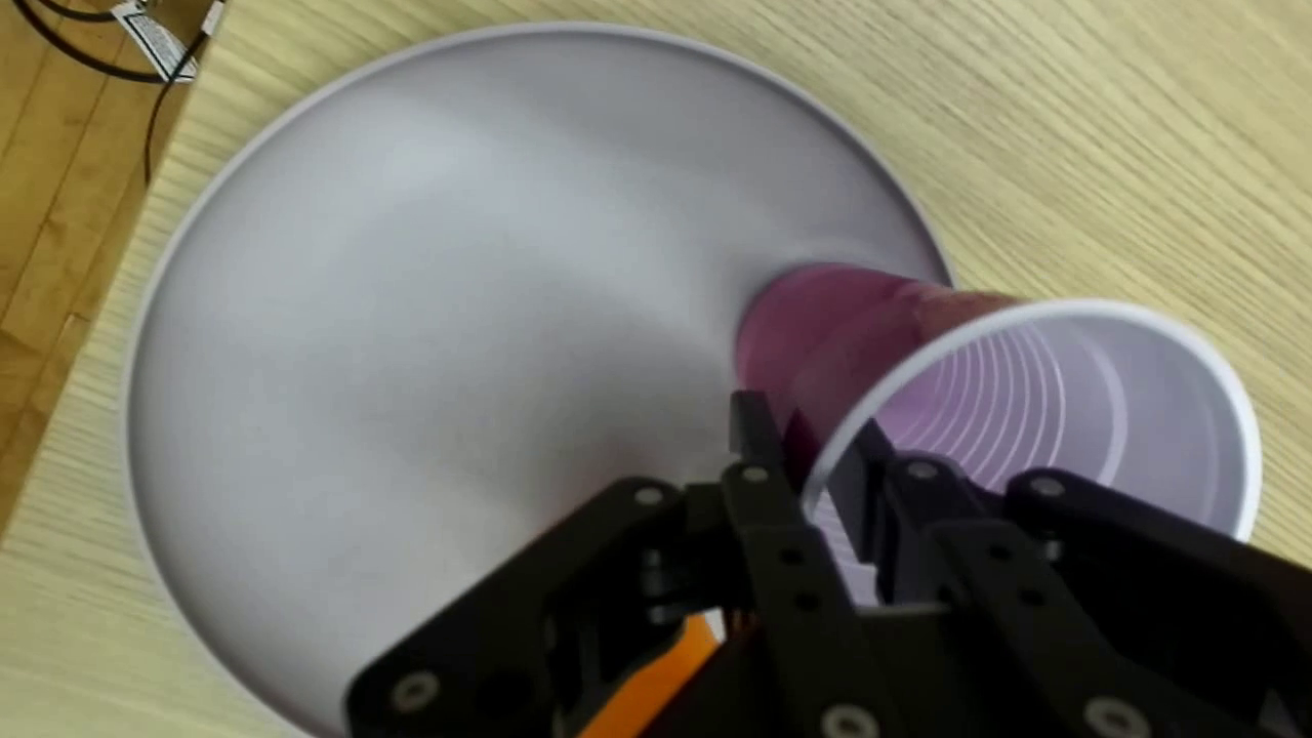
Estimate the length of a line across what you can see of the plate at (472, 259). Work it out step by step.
Physical size ≈ 23.8 cm
Edges: (144, 541), (796, 89)
Size in the image = √((796 − 144)² + (541 − 89)²) = 793 px
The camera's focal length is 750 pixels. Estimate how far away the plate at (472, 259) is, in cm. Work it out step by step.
Distance = focal length × physical size ÷ size in the image = 750 × 23.8 ÷ 793 = 22.5 cm
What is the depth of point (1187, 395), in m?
0.167
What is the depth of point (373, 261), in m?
0.219
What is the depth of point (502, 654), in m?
0.088
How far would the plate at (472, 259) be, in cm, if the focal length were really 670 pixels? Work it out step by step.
Distance = focal length × physical size ÷ size in the image = 670 × 23.8 ÷ 793 = 20.1 cm
